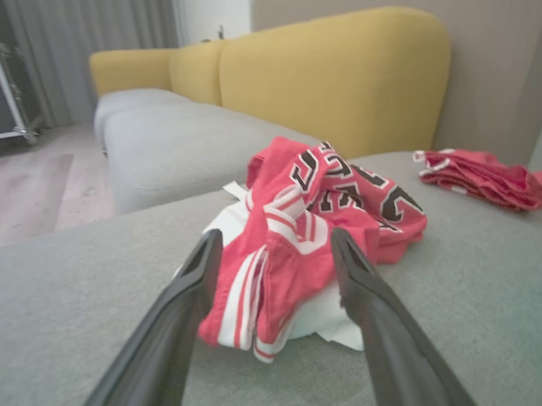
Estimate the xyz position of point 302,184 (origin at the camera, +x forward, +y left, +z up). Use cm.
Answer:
(23.2, -2.6, 1.6)

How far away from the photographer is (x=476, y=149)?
798 millimetres

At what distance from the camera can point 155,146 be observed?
2.359ft

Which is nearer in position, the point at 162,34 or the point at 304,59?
the point at 304,59

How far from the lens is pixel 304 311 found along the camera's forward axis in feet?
0.586

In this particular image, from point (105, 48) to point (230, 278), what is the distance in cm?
363.7

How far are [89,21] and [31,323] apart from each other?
11.871 feet

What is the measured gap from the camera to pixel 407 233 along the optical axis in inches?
9.46

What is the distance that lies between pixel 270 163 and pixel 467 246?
0.725ft

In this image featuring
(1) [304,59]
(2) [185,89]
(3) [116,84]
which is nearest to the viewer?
(1) [304,59]

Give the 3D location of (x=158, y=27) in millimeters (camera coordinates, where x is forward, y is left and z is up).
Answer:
(3113, 1251, 1958)

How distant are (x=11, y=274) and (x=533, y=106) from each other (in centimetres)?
114.3

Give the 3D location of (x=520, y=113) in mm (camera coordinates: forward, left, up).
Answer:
(712, -668, 242)

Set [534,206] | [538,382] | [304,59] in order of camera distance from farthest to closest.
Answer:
1. [304,59]
2. [534,206]
3. [538,382]

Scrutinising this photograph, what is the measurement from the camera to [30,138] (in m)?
2.122

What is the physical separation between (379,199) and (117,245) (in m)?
0.267

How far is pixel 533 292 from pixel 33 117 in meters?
3.118

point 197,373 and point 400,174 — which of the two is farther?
point 400,174

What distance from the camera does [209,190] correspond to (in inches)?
23.54

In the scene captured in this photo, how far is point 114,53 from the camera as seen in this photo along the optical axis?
2346 millimetres

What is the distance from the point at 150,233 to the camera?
309mm

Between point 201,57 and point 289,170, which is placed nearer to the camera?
point 289,170

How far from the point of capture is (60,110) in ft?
9.568
